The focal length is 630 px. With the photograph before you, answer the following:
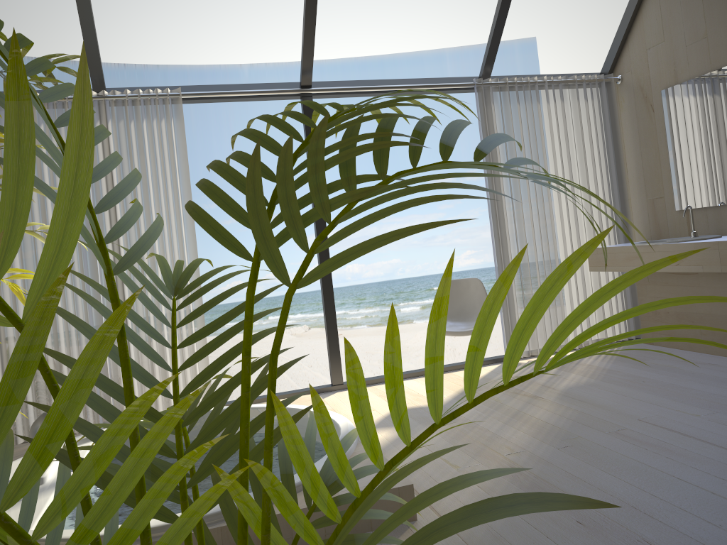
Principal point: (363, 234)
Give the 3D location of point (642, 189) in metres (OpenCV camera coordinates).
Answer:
(2.14, -0.35, 4.83)

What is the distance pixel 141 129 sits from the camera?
394 centimetres

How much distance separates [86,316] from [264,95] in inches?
71.8

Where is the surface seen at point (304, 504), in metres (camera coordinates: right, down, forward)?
(-0.20, 0.89, 2.08)

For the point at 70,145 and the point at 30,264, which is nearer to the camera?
the point at 70,145

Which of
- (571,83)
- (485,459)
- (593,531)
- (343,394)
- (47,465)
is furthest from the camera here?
(571,83)

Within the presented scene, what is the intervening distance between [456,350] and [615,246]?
426 inches

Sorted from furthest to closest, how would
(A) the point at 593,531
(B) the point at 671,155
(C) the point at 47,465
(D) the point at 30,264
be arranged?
(B) the point at 671,155, (D) the point at 30,264, (A) the point at 593,531, (C) the point at 47,465

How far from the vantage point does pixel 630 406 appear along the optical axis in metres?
3.21

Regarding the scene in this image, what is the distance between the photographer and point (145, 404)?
38 centimetres

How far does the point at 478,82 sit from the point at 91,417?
11.2ft

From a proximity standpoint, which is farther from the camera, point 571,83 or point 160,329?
point 571,83

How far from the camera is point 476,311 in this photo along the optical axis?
4237mm

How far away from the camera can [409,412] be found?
3.55 metres

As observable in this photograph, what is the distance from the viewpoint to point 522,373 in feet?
13.9

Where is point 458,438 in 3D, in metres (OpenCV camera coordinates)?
(0.45, 0.97, 2.99)

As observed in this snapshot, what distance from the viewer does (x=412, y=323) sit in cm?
1486

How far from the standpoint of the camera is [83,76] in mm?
390

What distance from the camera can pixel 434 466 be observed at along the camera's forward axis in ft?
8.71

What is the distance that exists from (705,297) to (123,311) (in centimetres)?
40

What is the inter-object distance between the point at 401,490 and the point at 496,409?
142 cm

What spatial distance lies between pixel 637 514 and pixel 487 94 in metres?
3.27
